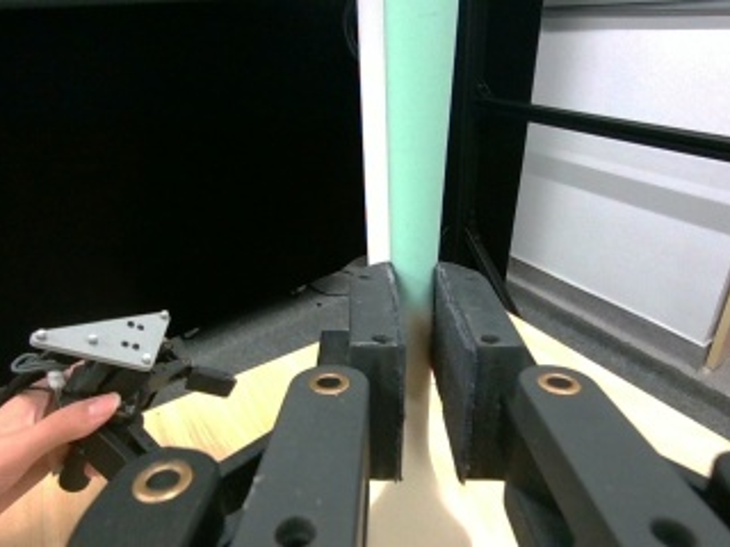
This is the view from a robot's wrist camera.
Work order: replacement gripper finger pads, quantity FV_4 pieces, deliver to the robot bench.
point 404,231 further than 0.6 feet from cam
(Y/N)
N
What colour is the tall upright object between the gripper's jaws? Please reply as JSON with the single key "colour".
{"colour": "mint green"}
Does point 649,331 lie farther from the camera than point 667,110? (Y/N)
Y
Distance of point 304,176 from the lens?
around 5.4 feet
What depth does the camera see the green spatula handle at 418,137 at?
around 0.3 feet
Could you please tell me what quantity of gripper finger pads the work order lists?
The work order lists FV_4 pieces.
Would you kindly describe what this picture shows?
A dark robotic gripper is positioned around a tall mint green object above a light wooden surface, while a hand at the left holds a dark device with a triangular metal plate.
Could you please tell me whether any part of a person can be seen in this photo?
Yes, a hand.
